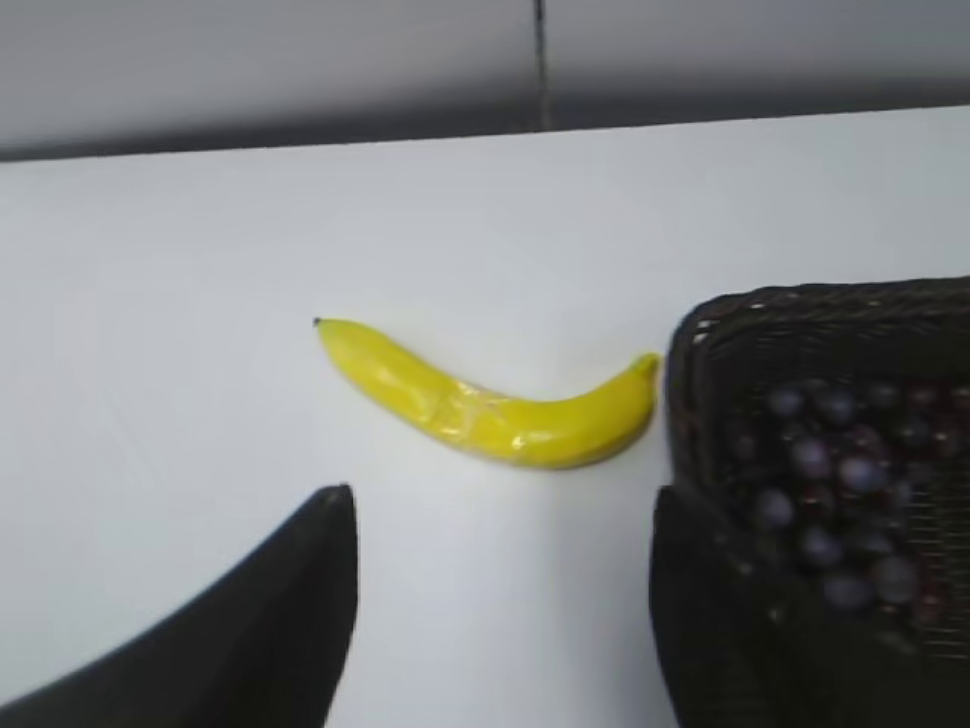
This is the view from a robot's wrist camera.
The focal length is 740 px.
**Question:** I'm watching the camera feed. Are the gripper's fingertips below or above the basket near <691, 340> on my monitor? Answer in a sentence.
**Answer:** In the picture, the gripper's fingertips are below the basket near <691, 340>.

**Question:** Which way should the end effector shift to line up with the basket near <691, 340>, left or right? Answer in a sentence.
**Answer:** It's right for the basket near <691, 340>.

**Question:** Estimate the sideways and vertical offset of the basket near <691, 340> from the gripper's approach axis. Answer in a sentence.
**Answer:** The gripper should go 8.6 cm right and 4.2 cm down.

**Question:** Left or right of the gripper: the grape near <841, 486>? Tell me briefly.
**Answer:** My answer: right.

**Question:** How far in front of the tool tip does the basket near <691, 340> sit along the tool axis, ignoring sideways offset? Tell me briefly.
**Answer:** About 20.8 cm along the axis.

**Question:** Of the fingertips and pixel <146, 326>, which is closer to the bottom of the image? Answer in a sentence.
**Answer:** The fingertips are nearer the bottom of the image than pixel <146, 326>.

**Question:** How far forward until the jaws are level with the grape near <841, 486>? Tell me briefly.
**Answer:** Looks like 22.0 cm.

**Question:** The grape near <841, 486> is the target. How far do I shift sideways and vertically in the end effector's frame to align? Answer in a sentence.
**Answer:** To center the grape near <841, 486> on the tool axis, the gripper moves 16.9 cm right and 12.2 cm down.

